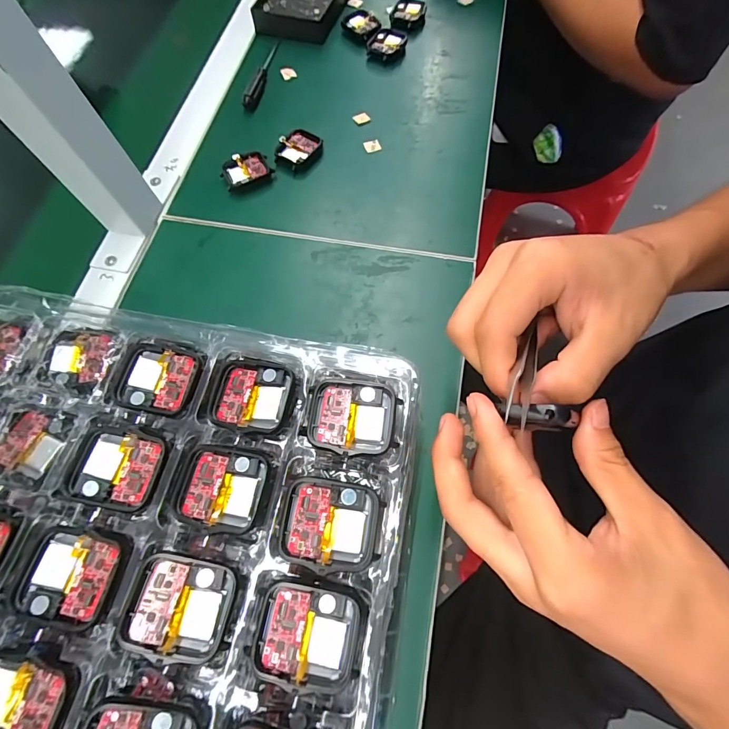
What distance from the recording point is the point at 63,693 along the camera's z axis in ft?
0.518

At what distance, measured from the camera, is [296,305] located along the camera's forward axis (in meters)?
0.331

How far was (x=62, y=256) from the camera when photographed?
1.854 feet

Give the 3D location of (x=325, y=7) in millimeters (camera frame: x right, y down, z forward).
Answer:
(-47, -435, 463)

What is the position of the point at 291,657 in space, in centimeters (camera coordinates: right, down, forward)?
(-3.1, 12.5, 16.2)

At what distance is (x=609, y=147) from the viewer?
0.636 metres

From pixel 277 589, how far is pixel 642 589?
0.150 m

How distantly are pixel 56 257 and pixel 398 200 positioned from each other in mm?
525

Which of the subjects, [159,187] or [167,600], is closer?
[167,600]

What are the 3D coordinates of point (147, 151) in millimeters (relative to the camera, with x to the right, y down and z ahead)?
(-624, -610, 1091)

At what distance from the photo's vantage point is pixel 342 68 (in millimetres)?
444

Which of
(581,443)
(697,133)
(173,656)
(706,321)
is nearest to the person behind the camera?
(173,656)

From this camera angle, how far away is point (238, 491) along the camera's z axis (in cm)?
18.7

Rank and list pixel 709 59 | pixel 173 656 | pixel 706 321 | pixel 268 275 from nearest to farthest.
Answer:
1. pixel 173 656
2. pixel 706 321
3. pixel 268 275
4. pixel 709 59

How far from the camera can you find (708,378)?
248 millimetres

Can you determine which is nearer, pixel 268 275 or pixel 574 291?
pixel 574 291

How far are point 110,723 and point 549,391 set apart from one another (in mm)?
232

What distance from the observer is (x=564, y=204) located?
2.816 feet

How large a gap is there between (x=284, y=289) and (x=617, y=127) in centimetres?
62.8

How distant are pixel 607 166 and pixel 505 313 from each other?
27.86 inches

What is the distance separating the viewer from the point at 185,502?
0.605 feet

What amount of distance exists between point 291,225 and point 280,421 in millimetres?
227

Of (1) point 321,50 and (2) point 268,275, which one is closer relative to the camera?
(2) point 268,275
